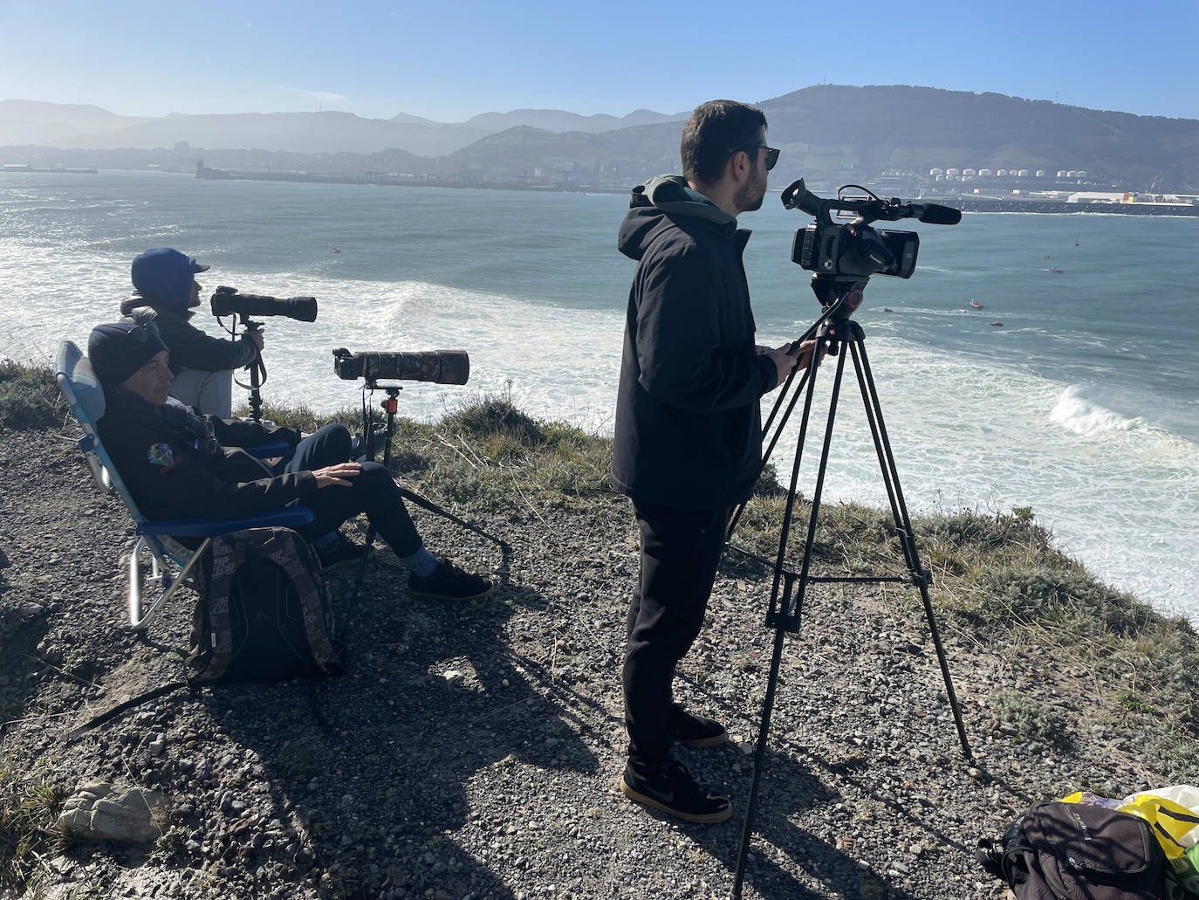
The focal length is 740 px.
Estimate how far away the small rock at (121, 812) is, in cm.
239.1
